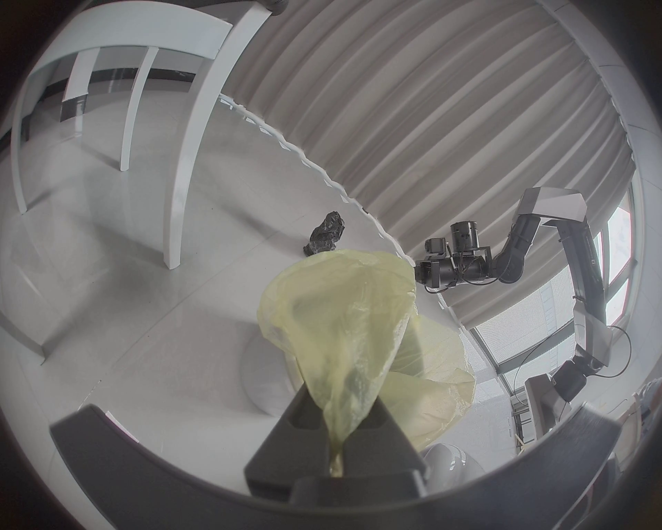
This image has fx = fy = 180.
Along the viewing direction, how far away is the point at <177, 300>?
That's 273 millimeters.
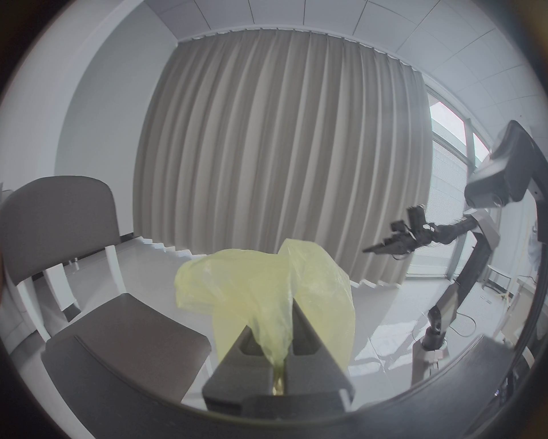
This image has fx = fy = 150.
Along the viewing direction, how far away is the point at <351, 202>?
That's 1260 millimeters.
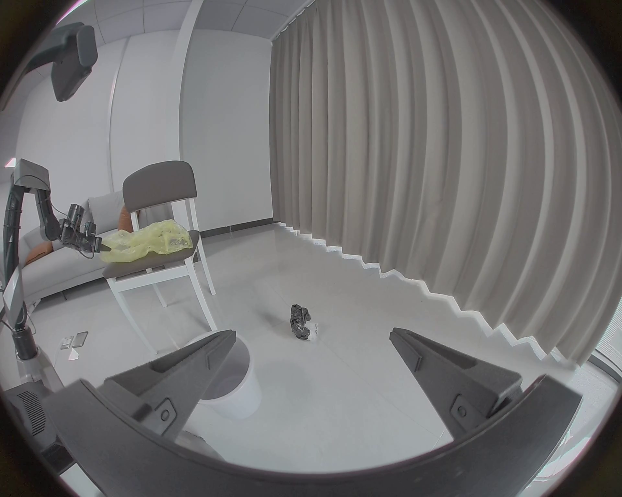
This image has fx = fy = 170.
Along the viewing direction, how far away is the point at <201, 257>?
That's 874 millimeters.
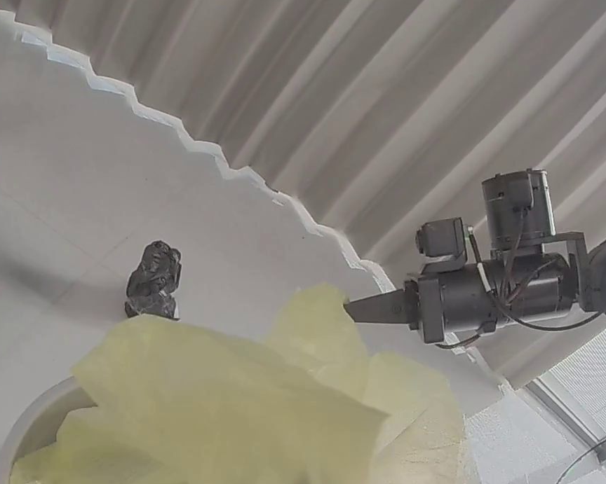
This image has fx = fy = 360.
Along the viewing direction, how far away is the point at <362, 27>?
That's 1072 millimeters.
